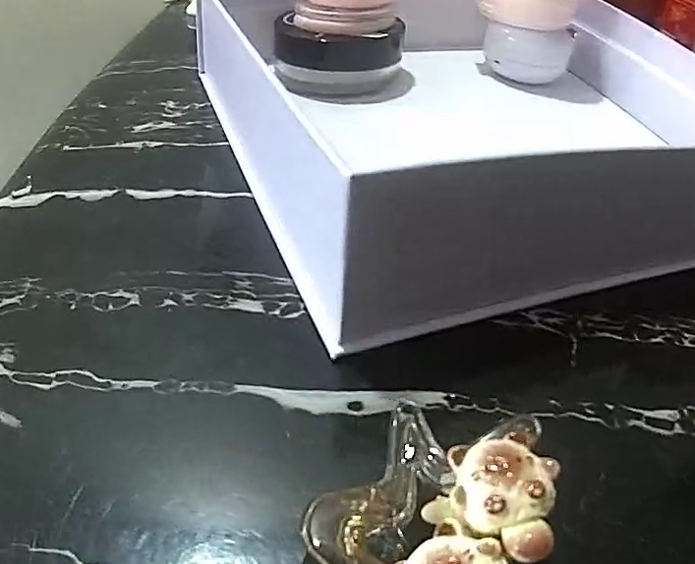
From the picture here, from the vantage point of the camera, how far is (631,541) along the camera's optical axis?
12.9 centimetres

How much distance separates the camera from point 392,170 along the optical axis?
138mm

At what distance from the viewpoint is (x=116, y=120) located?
0.284m

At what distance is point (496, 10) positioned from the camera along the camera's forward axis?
0.297 metres

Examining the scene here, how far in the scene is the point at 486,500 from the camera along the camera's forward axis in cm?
10.0

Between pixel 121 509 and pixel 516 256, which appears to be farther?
pixel 516 256

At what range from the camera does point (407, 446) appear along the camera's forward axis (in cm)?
12.9

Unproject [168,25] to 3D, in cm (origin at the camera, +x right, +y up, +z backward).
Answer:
(-13.1, 18.9, -39.7)

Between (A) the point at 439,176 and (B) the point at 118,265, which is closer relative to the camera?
(A) the point at 439,176

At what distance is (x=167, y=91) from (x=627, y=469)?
283 mm

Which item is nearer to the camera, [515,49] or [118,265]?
[118,265]

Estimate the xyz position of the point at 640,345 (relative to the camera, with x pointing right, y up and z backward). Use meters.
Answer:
(0.096, -0.018, -0.181)

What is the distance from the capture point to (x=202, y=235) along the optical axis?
213mm

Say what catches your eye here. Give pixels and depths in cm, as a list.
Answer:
- box (544, 216): 16.6 cm
- table (72, 403): 15.8 cm

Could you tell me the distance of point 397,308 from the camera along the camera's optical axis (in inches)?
6.64

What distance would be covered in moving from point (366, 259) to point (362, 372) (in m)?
0.034

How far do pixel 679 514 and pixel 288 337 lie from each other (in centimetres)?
12.2

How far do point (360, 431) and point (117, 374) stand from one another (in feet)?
0.239
